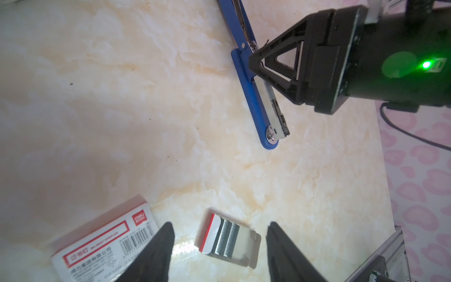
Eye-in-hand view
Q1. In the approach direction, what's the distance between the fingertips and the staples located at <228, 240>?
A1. I'd say 2.3 inches.

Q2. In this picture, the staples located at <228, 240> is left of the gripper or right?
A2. For the staples located at <228, 240>, it's right.

